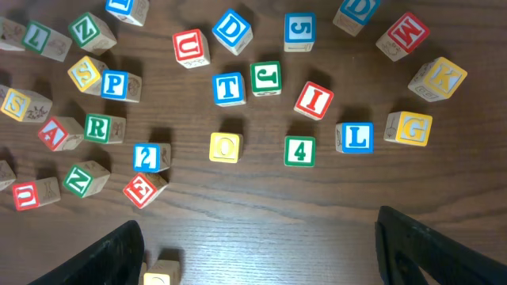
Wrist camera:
What width must the gripper clear to close on the yellow block @ [226, 142] (cm)? Leave out the unit.
Answer: 3.2
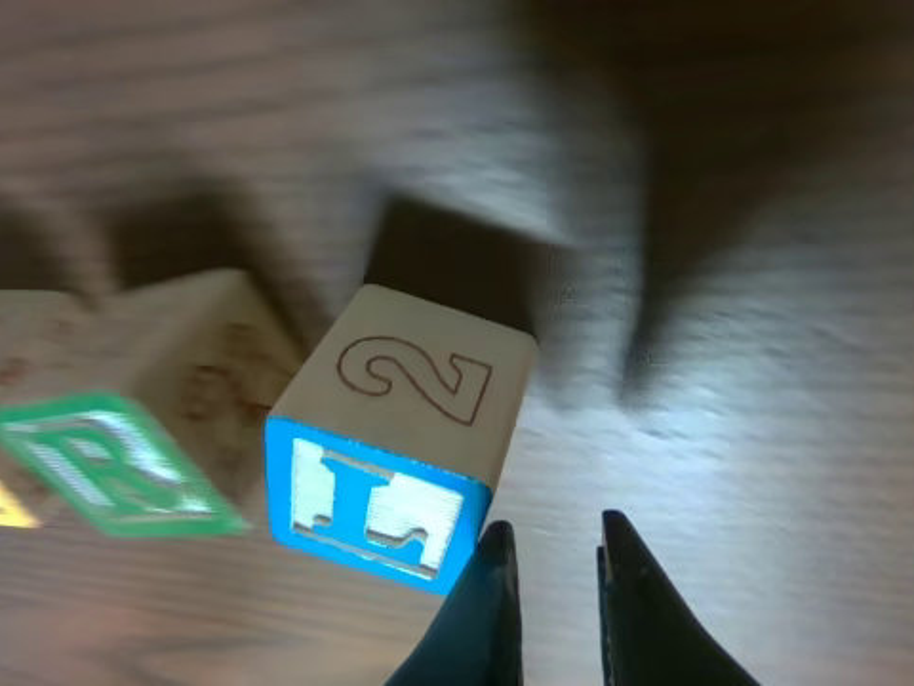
What width must the gripper clear to close on the cube @ [391, 420] (cm)? Leave out the unit.
Answer: 3.0
